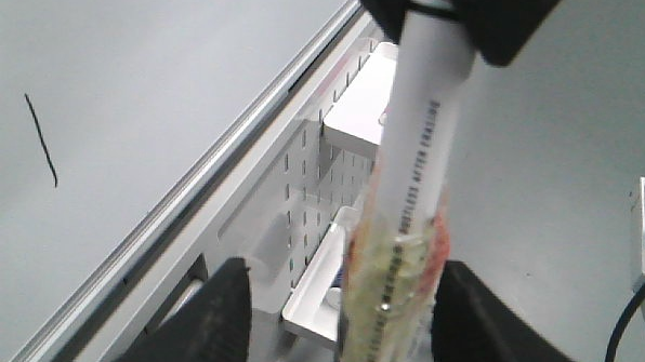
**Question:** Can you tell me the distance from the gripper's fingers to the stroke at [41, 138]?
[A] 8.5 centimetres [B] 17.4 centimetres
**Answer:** B

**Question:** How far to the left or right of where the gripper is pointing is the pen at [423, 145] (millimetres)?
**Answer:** 16 millimetres right

